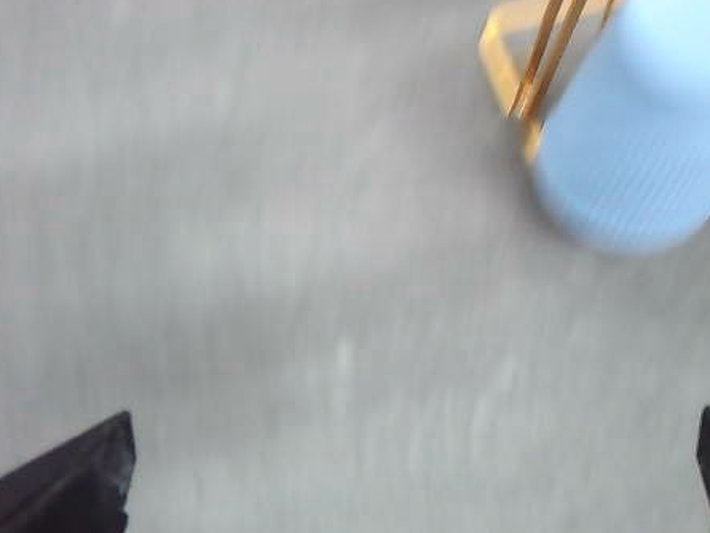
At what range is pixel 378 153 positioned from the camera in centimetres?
37.7

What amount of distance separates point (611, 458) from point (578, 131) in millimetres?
150

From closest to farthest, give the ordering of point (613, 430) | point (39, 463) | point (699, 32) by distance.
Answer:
1. point (39, 463)
2. point (699, 32)
3. point (613, 430)

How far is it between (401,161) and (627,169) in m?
0.13

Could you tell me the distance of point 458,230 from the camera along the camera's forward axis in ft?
1.19

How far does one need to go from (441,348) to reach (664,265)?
121mm

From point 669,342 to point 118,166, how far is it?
28.7cm

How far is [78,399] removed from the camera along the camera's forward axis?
34.1cm

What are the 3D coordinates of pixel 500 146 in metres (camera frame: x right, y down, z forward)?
(0.076, -0.064, 0.376)

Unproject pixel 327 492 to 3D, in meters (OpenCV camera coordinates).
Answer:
(-0.012, 0.100, 0.324)

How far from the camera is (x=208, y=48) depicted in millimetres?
401

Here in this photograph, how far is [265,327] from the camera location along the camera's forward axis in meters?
0.35

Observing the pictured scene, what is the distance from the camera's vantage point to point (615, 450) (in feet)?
1.06

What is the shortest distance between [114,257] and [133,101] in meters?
0.09

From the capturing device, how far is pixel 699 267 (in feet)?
1.16

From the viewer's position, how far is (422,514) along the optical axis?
0.32 metres

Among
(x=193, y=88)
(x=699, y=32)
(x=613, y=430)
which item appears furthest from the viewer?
(x=193, y=88)

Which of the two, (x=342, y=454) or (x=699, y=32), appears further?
(x=342, y=454)

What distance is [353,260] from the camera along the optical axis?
35.9 cm

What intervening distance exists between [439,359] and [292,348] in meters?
0.07

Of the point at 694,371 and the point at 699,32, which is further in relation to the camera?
the point at 694,371

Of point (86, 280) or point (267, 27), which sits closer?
point (86, 280)

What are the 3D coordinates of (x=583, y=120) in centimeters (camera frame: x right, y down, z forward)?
(8.8, -5.7, 27.3)
